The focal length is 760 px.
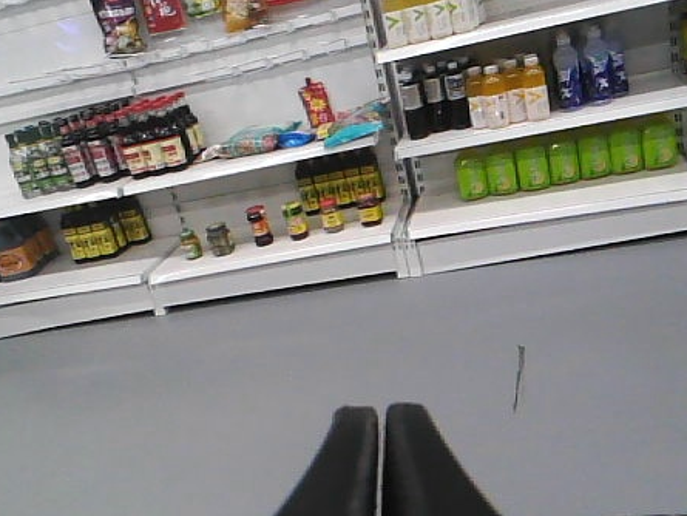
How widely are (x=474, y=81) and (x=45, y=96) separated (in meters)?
1.656

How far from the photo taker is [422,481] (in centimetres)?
9.1

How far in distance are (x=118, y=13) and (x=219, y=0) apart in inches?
14.39

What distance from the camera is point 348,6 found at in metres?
2.568

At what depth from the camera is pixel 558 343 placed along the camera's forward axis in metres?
1.906

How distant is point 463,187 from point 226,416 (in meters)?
1.109

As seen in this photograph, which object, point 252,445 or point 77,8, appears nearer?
point 252,445

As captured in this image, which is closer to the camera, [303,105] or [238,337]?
[238,337]

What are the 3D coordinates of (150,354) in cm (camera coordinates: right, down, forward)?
(-61.3, 30.8, 246.0)

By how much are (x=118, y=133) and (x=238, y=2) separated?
605mm

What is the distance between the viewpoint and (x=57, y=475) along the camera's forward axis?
1939mm

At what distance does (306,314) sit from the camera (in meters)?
2.432

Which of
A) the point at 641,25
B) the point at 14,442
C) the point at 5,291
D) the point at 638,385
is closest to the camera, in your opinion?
the point at 638,385

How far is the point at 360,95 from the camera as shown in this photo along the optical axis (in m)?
2.706

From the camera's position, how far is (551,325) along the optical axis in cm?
199.1

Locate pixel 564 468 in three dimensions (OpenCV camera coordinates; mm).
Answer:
(433, 415, 1484)

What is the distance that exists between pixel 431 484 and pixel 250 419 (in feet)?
6.269

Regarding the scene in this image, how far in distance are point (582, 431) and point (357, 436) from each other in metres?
1.585

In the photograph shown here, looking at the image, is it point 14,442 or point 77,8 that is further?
point 77,8

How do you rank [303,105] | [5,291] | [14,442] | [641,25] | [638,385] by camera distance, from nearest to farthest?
[638,385]
[14,442]
[641,25]
[303,105]
[5,291]

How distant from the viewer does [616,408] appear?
1.611 metres

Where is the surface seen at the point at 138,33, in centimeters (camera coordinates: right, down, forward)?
(-71.1, -78.0, 271.4)

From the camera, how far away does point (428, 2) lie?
7.322 ft
